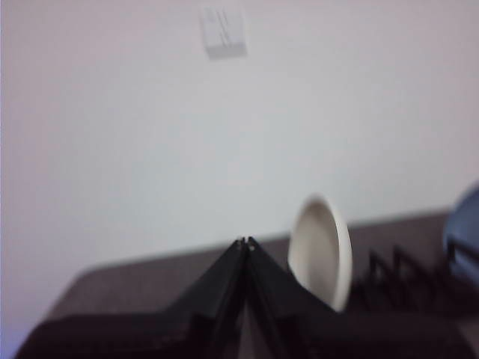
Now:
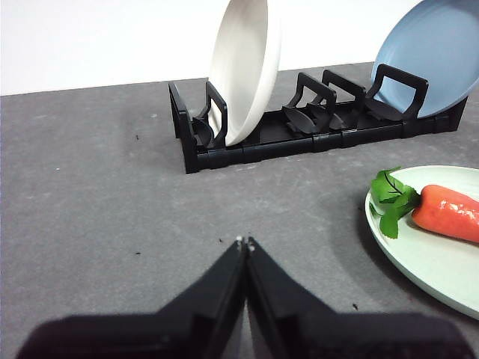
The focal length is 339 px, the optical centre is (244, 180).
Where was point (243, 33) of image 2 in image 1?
[317, 229]
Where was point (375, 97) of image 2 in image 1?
[450, 268]
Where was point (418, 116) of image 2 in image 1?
out of view
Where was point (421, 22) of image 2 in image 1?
out of view
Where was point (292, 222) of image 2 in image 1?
out of view
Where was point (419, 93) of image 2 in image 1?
out of view
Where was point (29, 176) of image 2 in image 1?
out of view
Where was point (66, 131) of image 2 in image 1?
hidden
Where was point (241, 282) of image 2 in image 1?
on the gripper
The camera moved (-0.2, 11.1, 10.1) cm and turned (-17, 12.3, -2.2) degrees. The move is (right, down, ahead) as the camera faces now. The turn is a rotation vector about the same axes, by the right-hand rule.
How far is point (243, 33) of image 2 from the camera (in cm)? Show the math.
Match in image 1: (317, 229)
Lens distortion: small
Without the rotation = (317, 229) rotated by (17, -12.3, 2.2) degrees = (243, 129)
Shift in y = 129 − 33 = 96 px
Pixels from centre = 129 − 180 = -51 px
Depth = (focal length × move down − pixels from centre × move ahead) ÷ shift = (339 × 11.1 − (-51) × 10.1) ÷ 96 = (3762.9 − (-515.1)) ÷ 96 = 4278 ÷ 96 = 44.6 cm
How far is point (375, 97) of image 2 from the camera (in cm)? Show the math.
Match in image 1: (450, 268)
Lens distortion: small
Without the rotation = (450, 268) rotated by (17, -12.3, 2.2) degrees = (355, 167)
Shift in y = 167 − 97 = 70 px
Pixels from centre = 167 − 180 = -13 px
Depth = (focal length × move down − pixels from centre × move ahead) ÷ shift = (339 × 11.1 − (-13) × 10.1) ÷ 70 = (3762.9 − (-131.3)) ÷ 70 = 3894.2 ÷ 70 = 55.6 cm
